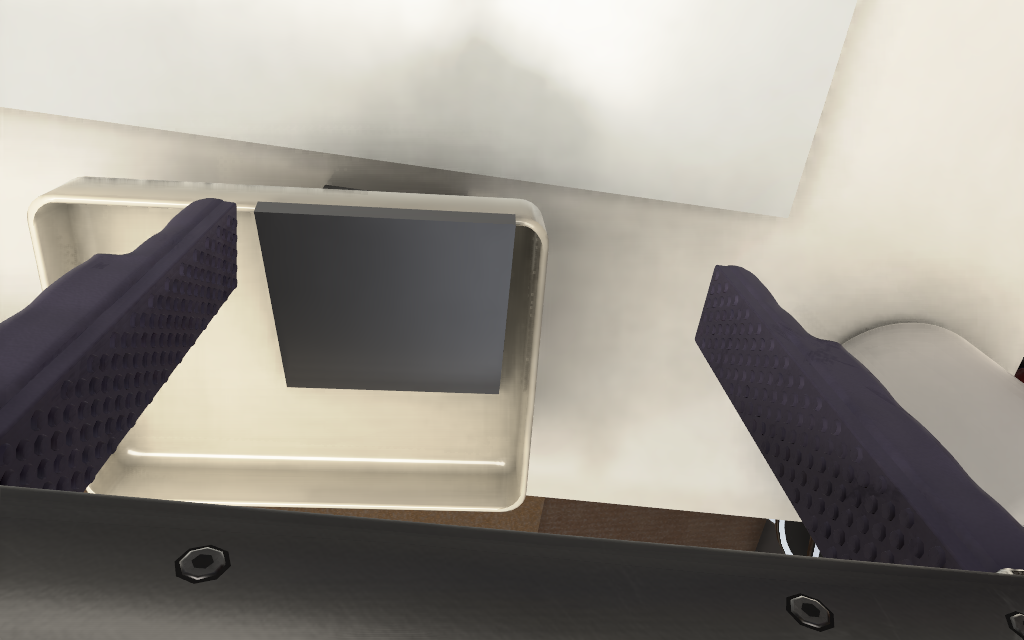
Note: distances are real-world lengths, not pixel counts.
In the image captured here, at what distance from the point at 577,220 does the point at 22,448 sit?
0.31 meters

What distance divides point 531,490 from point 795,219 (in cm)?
21.5

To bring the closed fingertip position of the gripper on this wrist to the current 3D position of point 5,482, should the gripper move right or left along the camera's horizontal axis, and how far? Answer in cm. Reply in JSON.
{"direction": "left", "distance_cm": 5.7}

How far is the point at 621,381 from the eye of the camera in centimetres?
42.5

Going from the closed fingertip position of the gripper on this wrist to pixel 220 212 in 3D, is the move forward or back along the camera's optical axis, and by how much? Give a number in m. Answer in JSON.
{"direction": "back", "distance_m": 0.021}

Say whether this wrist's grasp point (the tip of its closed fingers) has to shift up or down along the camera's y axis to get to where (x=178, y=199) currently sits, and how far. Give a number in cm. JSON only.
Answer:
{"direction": "up", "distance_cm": 2.9}

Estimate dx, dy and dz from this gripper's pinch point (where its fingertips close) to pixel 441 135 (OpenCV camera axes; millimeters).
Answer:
(-21, -67, 115)

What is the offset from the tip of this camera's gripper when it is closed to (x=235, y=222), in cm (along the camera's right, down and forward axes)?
(-6.2, -1.3, -1.4)

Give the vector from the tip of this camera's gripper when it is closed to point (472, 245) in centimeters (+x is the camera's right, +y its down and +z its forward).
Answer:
(-0.5, -1.4, 5.7)

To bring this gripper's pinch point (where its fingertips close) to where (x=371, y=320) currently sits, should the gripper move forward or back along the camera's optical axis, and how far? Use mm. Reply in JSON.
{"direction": "forward", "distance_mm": 80}

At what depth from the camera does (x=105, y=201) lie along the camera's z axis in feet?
0.84

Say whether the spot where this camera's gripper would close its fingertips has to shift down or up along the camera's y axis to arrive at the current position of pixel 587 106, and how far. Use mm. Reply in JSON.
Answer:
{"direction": "up", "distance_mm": 78}

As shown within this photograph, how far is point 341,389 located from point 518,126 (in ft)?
0.45

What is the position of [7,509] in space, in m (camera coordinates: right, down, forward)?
(-0.048, 0.018, 0.071)

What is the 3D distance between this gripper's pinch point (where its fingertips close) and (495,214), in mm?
60

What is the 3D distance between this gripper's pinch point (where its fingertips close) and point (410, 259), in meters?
0.07

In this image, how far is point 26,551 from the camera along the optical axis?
0.220ft

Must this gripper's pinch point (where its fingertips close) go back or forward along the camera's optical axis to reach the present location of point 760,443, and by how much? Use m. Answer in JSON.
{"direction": "back", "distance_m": 0.039}

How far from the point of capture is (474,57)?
0.31 m

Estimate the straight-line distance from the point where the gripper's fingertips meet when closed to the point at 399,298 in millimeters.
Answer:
80
